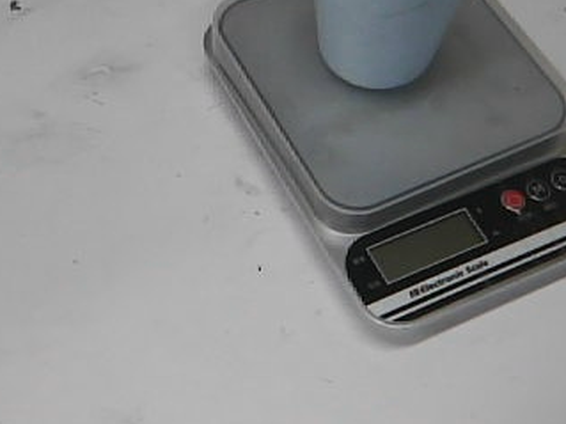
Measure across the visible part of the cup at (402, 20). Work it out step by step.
True size ≈ 6.0 cm
Opposite edges: (316, 20), (451, 20)
Apparent size = 451 - 316 = 135 px
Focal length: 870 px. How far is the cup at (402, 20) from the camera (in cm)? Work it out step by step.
Depth = focal length * true size / apparent size = 870 * 6.0 / 135 = 38.7 cm
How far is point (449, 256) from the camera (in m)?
0.40
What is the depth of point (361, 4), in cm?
36.7
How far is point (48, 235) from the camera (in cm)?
42.0
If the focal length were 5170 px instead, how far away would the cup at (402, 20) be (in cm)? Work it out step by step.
Depth = focal length * true size / apparent size = 5170 * 6.0 / 135 = 229.8 cm
